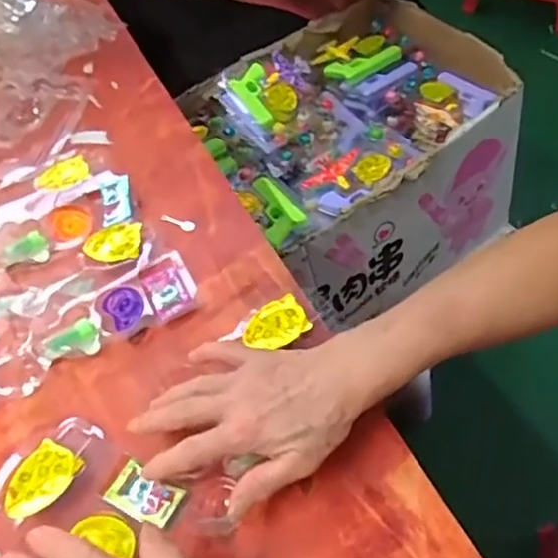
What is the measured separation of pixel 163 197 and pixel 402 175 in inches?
11.76

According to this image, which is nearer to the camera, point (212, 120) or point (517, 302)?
point (517, 302)

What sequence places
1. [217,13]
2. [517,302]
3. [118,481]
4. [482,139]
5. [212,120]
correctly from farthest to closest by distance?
[217,13] > [212,120] > [482,139] > [118,481] > [517,302]

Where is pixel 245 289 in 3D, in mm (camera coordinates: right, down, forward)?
(-29, 8, 549)

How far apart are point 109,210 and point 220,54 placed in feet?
2.510

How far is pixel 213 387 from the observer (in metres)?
0.445

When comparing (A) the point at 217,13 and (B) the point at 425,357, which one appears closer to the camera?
(B) the point at 425,357

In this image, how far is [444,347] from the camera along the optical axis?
413 mm

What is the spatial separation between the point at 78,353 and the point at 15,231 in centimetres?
16.4

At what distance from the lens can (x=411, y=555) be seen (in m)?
0.398

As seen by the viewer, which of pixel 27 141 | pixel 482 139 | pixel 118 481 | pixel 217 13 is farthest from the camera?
pixel 217 13

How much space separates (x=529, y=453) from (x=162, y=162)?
0.805 metres

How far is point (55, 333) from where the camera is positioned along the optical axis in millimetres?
541

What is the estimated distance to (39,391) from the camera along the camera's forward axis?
0.526m

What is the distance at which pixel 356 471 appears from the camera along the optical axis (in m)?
0.436

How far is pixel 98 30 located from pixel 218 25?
17.96 inches

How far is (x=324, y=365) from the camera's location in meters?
0.421

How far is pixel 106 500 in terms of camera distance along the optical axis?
1.496ft

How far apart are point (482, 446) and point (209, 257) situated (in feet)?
2.352

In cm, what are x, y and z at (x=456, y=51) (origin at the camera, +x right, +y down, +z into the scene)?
(27.9, -35.8, 90.3)

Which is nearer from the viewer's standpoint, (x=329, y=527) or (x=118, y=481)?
(x=329, y=527)

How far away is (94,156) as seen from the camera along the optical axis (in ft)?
2.244

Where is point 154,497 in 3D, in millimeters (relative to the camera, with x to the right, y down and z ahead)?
(-86, 154, 450)
